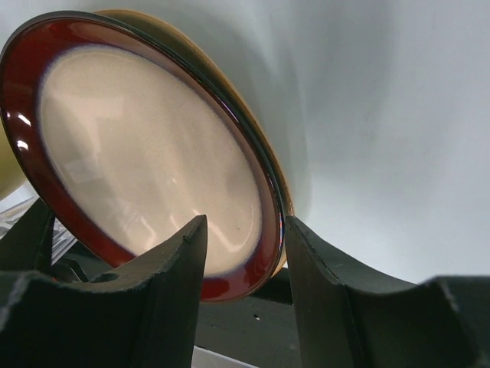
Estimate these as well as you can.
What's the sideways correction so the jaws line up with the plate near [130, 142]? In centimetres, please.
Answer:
7.1 centimetres left
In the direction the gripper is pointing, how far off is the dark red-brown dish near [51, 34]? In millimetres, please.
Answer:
Approximately 76 millimetres
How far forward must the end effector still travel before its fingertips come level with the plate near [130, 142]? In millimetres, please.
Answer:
Approximately 60 millimetres
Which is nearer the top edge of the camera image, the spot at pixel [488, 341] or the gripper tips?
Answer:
The gripper tips
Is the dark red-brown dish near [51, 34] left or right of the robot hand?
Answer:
Left
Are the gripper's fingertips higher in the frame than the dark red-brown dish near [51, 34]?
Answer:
No
